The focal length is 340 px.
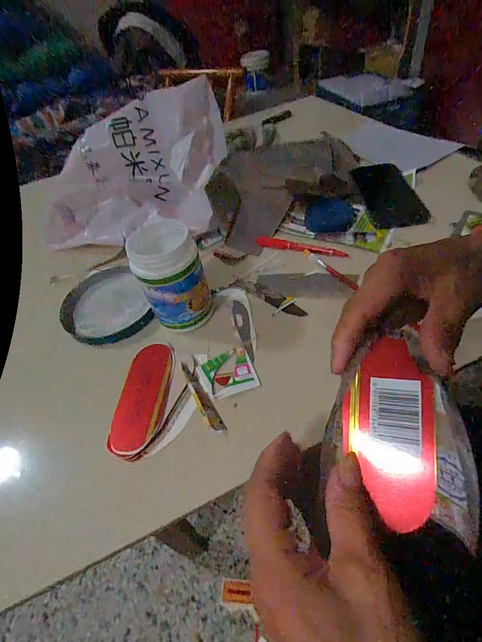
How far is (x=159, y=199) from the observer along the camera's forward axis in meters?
0.572

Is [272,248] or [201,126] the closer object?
[272,248]

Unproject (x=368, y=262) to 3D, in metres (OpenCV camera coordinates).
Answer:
(0.165, -0.076, 0.439)

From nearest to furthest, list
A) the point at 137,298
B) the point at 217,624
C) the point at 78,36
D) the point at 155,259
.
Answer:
1. the point at 155,259
2. the point at 137,298
3. the point at 78,36
4. the point at 217,624

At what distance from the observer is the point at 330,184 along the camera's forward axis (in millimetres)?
535

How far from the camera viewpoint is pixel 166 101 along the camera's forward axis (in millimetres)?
547

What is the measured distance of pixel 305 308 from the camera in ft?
1.337

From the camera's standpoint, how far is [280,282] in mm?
437

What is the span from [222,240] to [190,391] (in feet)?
0.803

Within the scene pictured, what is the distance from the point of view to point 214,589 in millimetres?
771

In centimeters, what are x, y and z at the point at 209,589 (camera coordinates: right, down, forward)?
(-7.1, 61.3, 77.2)

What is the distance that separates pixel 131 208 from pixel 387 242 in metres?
0.397

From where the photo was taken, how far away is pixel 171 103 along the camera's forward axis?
1.794 feet

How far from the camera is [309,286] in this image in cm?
42.8

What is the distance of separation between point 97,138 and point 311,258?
0.413 metres

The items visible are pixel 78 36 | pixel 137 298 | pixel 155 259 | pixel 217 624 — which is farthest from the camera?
pixel 217 624

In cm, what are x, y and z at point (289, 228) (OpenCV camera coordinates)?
(7.3, -13.8, 50.6)

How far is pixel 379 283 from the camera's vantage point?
23.5 centimetres

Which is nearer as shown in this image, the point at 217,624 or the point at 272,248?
the point at 272,248

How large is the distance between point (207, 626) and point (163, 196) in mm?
881

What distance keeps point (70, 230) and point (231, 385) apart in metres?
0.390

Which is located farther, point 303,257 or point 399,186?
point 399,186

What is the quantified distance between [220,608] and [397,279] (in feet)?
2.803
